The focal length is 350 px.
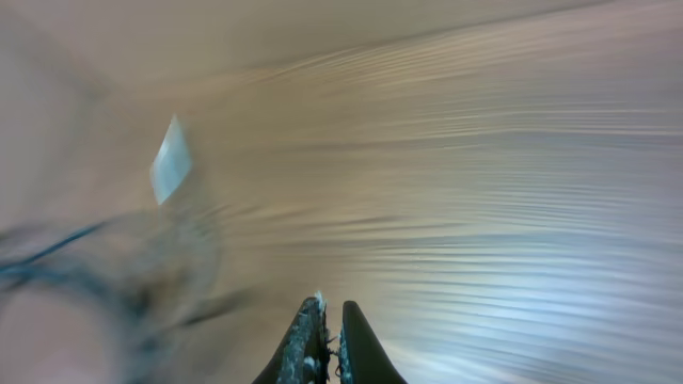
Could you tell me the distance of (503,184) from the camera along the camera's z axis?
33.1cm

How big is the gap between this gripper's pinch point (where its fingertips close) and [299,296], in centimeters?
30.0

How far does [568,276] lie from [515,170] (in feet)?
0.345

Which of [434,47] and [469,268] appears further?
[434,47]

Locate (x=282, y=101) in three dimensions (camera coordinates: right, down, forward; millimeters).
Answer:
(-86, -136, 532)

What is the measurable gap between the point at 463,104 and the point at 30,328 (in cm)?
77.6

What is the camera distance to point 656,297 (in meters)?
0.248

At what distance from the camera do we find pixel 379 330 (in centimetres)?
32.7

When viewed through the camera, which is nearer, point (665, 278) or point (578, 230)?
point (665, 278)

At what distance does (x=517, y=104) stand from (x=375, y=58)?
8.03 inches

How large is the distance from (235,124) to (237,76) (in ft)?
0.369

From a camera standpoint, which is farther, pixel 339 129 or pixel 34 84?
pixel 34 84

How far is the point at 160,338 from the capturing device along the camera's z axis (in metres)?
0.447

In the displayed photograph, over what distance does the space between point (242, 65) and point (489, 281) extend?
0.533 m

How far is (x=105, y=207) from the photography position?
2.105ft

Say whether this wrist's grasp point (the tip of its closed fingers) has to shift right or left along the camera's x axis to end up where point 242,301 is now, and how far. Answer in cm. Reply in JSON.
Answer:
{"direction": "left", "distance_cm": 11.4}

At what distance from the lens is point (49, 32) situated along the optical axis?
685mm

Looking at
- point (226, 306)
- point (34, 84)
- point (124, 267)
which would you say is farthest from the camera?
point (34, 84)

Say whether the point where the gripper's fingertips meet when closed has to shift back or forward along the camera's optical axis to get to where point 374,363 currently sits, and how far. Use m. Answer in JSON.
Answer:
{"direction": "back", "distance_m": 0.034}

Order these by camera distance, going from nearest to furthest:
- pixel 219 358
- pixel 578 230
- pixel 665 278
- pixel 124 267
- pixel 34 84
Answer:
pixel 665 278, pixel 578 230, pixel 219 358, pixel 124 267, pixel 34 84

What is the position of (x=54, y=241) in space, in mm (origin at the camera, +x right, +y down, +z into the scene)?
(-560, 101, 676)

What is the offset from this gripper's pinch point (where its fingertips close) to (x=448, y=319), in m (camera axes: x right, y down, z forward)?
(0.097, 0.079, 0.209)

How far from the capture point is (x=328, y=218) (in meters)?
0.406

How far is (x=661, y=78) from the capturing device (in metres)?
0.306

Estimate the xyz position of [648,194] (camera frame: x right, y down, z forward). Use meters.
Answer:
(0.249, 0.003, 0.275)

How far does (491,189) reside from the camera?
33.4cm

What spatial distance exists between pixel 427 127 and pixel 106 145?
700 mm
